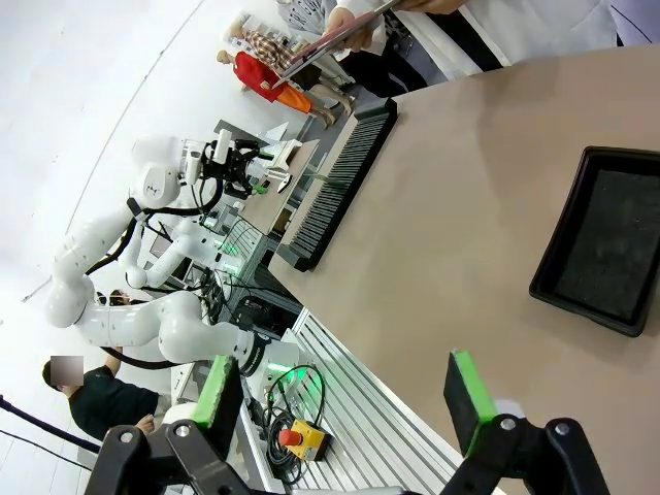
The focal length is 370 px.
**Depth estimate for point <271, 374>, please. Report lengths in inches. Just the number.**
38.3

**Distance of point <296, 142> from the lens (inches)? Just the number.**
88.5

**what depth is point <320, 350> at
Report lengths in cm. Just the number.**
98.0

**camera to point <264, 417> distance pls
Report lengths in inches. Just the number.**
39.2

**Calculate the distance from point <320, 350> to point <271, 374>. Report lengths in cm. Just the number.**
15.1

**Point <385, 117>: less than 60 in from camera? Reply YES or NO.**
YES

